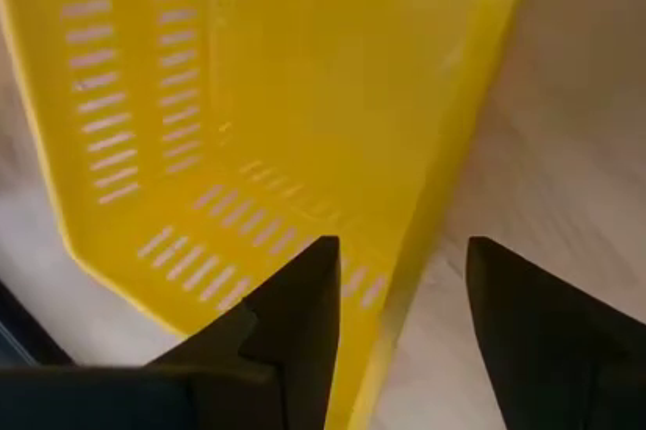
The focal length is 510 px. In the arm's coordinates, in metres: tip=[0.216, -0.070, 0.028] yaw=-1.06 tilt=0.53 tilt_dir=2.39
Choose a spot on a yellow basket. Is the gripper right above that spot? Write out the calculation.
Yellow basket: at (257, 24)
Spot straight below the gripper: (413, 258)
Offset right in the image ~ -0.073 m
Offset up in the image ~ 0.034 m
Image right, in the arm's axes = (cos(yaw), sin(yaw)) = (cos(-1.06), sin(-1.06)) = (0.489, -0.872)
Image up, in the arm's axes = (-sin(yaw), cos(yaw)) = (0.872, 0.489)
Move = offset right * image right + offset up * image up = -0.073 * (0.489, -0.872) + 0.034 * (0.872, 0.489) = (-0.006, 0.080) m
New position = tip + move = (0.216, -0.070) + (-0.006, 0.080) = (0.210, 0.010) m
Distance to move = sqrt((-0.006)**2 + 0.080**2) = 0.080 m
Lined up (within 0.02 m)? 0.080 >= 0.02, so no
